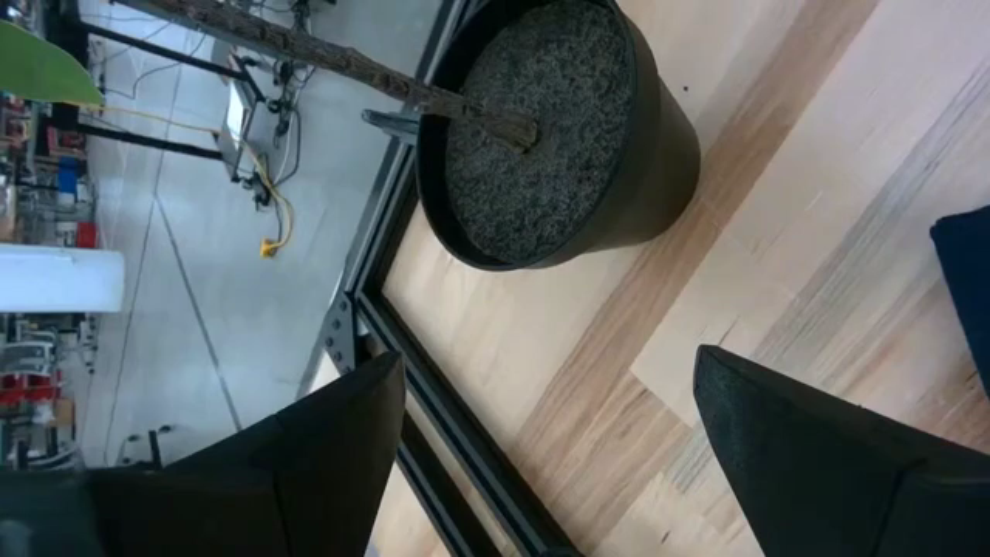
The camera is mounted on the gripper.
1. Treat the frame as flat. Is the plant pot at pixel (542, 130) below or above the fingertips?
In the frame, the plant pot at pixel (542, 130) is above the fingertips.
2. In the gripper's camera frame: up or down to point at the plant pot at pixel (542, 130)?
In the wrist camera frame, the gripper points at the plant pot at pixel (542, 130) by going up.
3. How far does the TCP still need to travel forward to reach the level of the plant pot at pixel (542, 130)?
The fingertips would draw even with the plant pot at pixel (542, 130) after a forward move of 12.7 centimetres.
